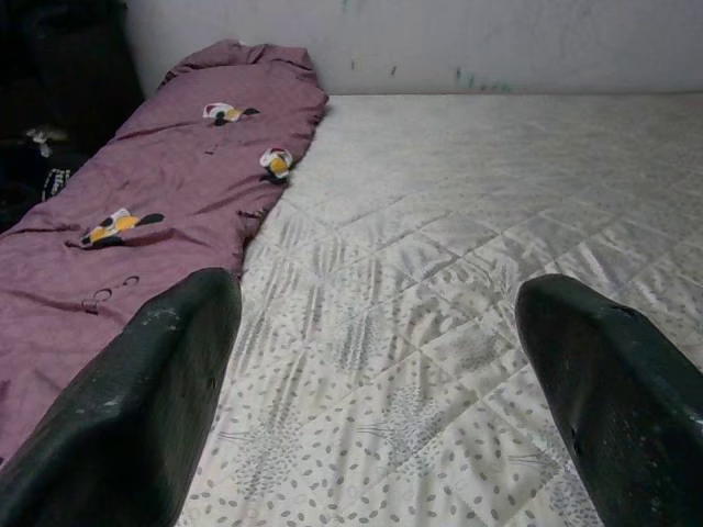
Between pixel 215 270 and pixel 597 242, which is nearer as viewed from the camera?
pixel 215 270

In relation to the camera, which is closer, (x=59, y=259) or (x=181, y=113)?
(x=59, y=259)

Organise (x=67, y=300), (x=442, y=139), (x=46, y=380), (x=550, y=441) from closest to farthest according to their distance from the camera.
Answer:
(x=550, y=441)
(x=46, y=380)
(x=67, y=300)
(x=442, y=139)

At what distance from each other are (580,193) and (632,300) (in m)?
0.285

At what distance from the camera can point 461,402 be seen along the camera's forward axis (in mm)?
475

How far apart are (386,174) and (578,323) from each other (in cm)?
84.3

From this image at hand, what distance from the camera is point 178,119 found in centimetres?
106.3

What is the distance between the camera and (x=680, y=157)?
90.8 cm

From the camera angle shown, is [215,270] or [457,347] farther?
[457,347]

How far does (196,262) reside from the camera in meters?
0.644

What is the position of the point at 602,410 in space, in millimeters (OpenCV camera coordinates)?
(40, 24, 71)

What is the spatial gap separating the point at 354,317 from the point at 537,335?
1.621 feet

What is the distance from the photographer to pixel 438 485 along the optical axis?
1.338 feet

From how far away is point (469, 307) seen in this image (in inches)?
23.17

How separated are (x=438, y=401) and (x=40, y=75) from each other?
1134 millimetres

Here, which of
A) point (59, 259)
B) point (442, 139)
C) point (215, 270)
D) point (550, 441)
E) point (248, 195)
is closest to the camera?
point (215, 270)

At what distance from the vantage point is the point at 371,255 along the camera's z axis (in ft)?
2.254

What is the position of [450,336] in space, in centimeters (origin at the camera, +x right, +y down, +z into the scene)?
(11.8, 9.1, 55.0)

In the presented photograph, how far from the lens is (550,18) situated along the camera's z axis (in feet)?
3.771

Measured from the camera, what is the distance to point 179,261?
0.653m

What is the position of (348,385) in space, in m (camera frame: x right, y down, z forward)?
(-0.006, 0.138, 0.500)

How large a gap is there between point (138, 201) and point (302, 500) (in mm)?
617

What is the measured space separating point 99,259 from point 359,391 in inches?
18.03
